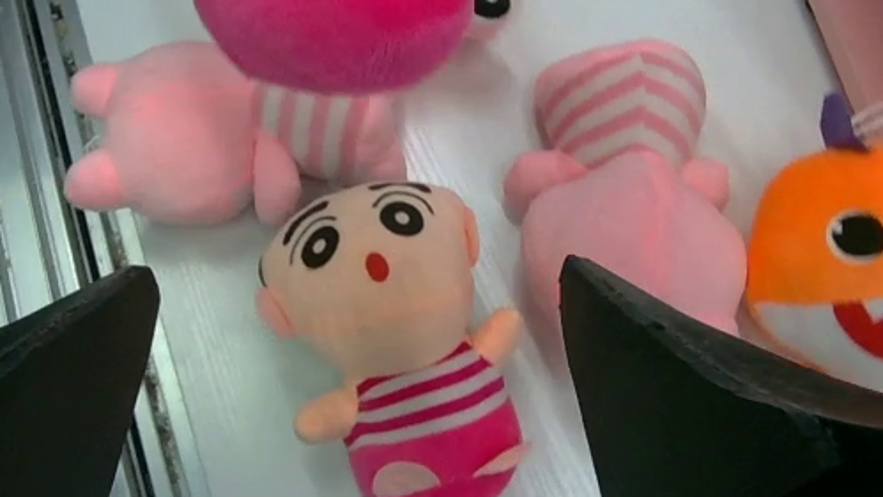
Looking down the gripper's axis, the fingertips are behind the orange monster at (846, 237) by 10.2 centimeters.
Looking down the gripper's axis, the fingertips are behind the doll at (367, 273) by 9.5 centimeters.
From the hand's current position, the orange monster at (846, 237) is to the right.
